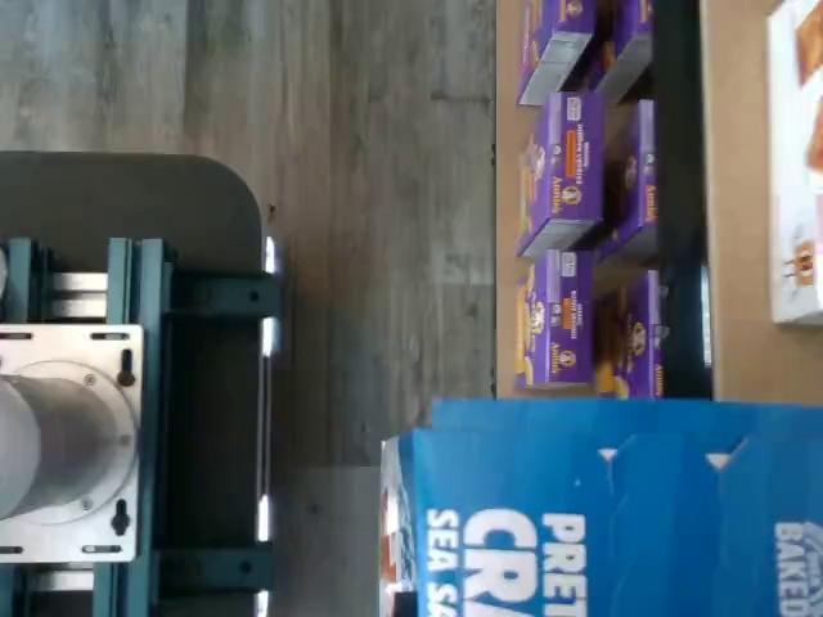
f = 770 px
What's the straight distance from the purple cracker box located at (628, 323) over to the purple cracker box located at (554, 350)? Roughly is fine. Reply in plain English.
~112mm
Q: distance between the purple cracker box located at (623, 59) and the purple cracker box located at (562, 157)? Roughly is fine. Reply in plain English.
Just about 176mm.
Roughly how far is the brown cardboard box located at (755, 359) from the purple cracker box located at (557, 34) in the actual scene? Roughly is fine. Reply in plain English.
600mm
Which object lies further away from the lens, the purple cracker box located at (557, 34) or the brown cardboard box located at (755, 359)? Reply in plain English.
The farther one is the purple cracker box.
